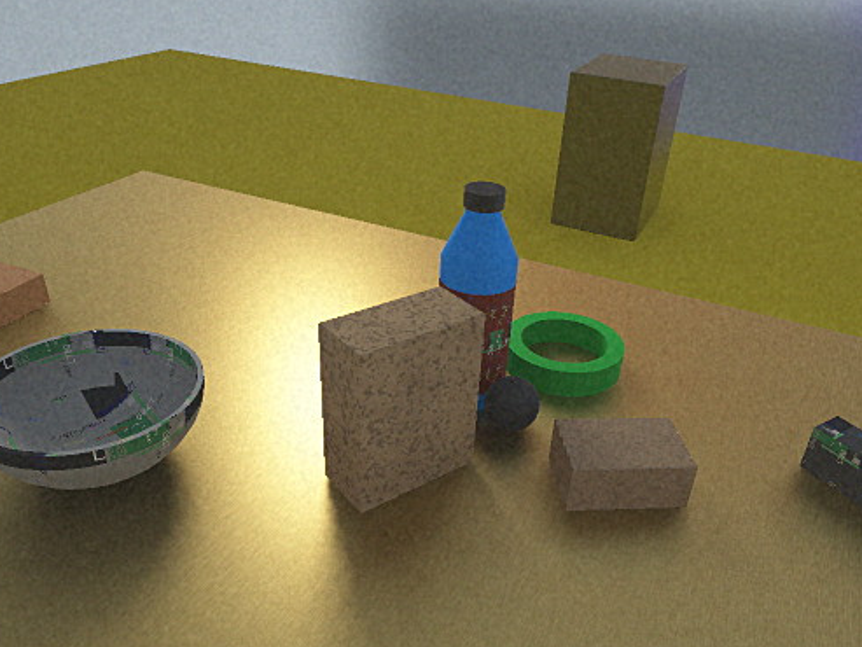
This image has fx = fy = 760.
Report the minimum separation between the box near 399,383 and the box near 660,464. 5.7 cm
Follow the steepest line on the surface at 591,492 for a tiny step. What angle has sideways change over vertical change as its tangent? 0 deg
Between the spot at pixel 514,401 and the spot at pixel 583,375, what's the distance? 8.9 cm
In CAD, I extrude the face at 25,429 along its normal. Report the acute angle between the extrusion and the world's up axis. 44 deg
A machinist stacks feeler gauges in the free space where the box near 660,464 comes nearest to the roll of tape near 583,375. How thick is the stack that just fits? 8.0 cm
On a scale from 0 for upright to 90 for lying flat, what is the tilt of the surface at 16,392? 27 deg
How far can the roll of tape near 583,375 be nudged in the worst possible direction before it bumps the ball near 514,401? 3.7 cm
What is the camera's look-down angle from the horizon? 29 deg
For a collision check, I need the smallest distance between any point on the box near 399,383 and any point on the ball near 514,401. 3.0 cm
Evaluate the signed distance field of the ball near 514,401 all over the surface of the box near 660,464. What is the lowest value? 2.5 cm
